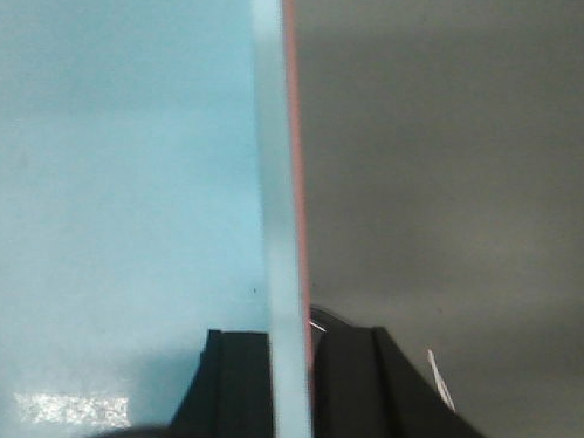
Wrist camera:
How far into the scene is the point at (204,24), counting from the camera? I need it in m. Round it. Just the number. 0.20
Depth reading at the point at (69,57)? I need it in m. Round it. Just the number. 0.20
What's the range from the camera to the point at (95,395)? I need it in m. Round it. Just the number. 0.20
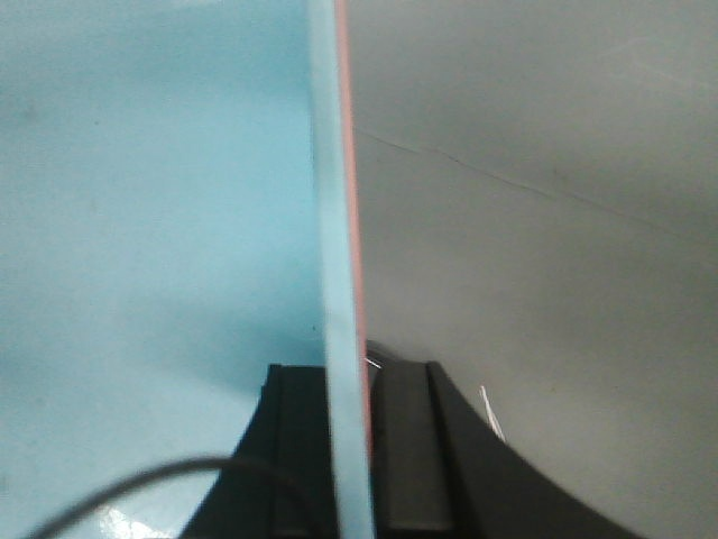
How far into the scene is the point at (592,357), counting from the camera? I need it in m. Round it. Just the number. 1.07
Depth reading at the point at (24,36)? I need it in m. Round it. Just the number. 0.18
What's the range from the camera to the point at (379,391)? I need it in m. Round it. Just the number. 0.10
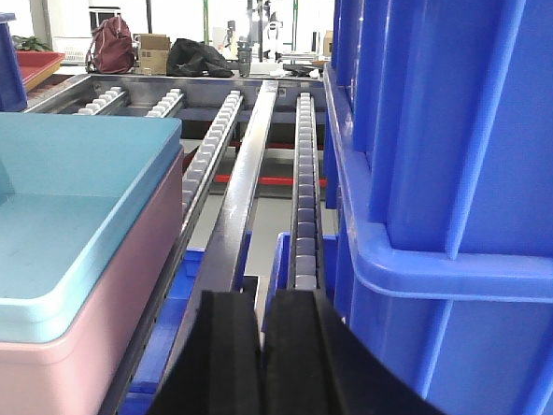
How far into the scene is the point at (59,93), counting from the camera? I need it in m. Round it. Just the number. 0.99
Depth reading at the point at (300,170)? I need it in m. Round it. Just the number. 0.75
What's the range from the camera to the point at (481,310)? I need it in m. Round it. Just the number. 0.25
